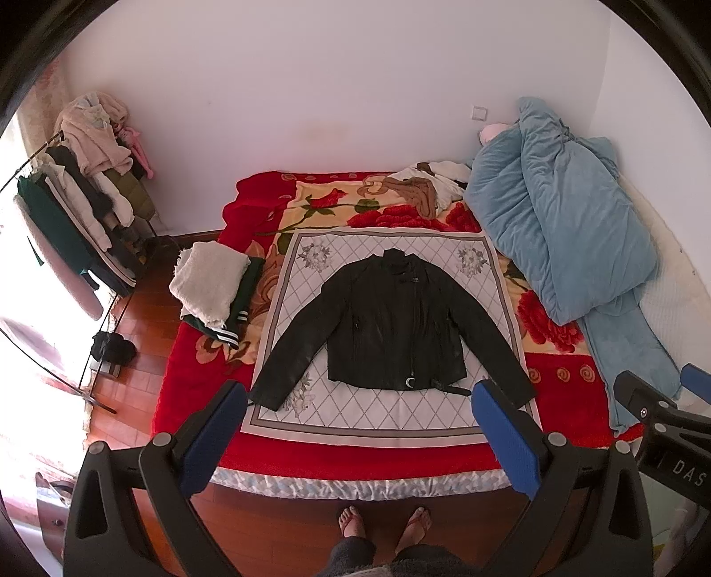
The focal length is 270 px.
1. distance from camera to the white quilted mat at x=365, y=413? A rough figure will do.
79 centimeters
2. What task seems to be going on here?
Clothes are being folded on a bed, with a jacket laid out flat.
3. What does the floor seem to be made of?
Reddish-brown wood
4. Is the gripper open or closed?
Open
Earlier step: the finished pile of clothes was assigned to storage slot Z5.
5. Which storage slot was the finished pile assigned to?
Z5
